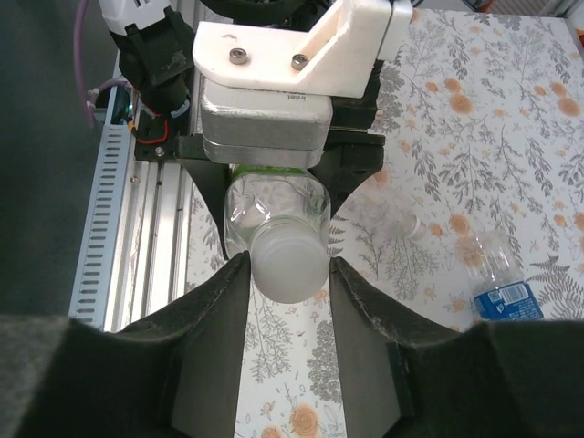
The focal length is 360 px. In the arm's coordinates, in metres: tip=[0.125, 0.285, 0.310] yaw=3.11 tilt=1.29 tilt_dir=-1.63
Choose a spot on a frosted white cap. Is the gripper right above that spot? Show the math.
Frosted white cap: at (287, 265)
Going straight down, the gripper lands at: (289, 263)
Offset right in the image ≈ -0.001 m
Offset up in the image ≈ -0.001 m
Image right, in the arm's axes = (cos(yaw), sin(yaw)) = (cos(3.11), sin(3.11)) = (-1.000, 0.032)
Image up, in the arm's axes = (-sin(yaw), cos(yaw)) = (-0.032, -1.000)
Move = offset right × image right + offset up × image up = -0.001 × (-1.000, 0.032) + (-0.001) × (-0.032, -1.000) = (0.001, 0.001) m
Target = tip + move = (0.125, 0.285) + (0.001, 0.001) = (0.126, 0.286) m
Distance to move = √(0.001² + 0.001²) = 0.001 m
Lined up (within 0.02 m)? 0.001 < 0.02, so yes
